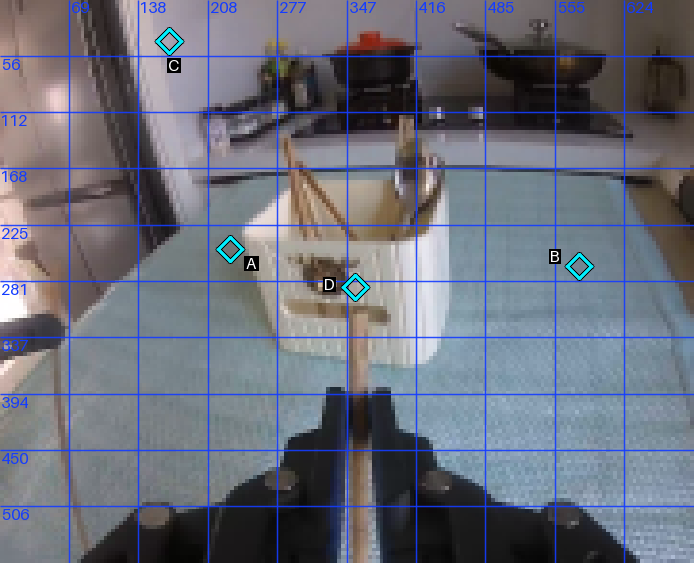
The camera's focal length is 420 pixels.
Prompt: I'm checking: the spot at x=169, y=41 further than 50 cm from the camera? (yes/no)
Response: Yes.

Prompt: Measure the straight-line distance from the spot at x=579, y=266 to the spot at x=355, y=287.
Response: 29.0 cm.

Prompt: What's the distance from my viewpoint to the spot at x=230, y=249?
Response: 61.5 cm.

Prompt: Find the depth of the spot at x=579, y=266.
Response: 43.1 cm.

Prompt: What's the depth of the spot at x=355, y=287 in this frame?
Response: 31.9 cm.

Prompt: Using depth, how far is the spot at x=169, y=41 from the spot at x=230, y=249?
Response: 60.8 cm.

